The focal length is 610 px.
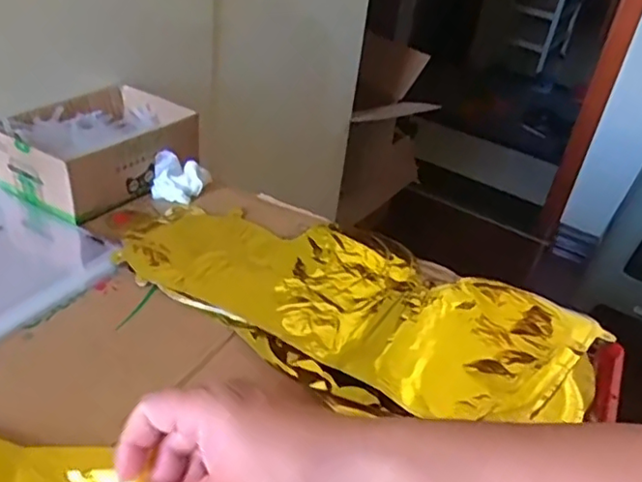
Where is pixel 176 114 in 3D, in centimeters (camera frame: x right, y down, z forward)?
(-17.2, -15.0, 72.5)

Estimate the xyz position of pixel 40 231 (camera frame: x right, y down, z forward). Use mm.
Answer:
(-309, -10, 671)

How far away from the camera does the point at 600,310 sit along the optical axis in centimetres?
193.5

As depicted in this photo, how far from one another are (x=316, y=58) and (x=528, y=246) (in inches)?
47.64

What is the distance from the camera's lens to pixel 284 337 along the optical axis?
0.500 m

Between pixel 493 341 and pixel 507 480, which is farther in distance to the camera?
pixel 493 341

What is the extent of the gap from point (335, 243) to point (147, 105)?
0.306 m

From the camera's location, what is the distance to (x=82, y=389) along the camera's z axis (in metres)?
0.437

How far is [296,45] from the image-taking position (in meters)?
1.393

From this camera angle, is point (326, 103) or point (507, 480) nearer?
point (507, 480)

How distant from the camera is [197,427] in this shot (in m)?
0.295

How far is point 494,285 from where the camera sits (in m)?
0.596

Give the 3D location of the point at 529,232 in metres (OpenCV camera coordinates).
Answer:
(0.770, -0.030, 2.237)

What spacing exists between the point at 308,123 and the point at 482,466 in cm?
130.8

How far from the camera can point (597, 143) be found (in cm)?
216.3

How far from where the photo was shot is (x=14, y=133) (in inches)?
24.39

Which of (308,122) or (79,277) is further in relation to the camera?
(308,122)

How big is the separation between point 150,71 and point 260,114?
63.7 cm

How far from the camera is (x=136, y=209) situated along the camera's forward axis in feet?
2.111

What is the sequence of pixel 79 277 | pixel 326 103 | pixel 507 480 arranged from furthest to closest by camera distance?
pixel 326 103 > pixel 79 277 > pixel 507 480

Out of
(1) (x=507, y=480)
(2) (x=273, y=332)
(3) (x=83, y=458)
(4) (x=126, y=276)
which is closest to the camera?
(1) (x=507, y=480)

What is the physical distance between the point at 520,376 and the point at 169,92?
25.79 inches

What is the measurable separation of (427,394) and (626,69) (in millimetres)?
1714
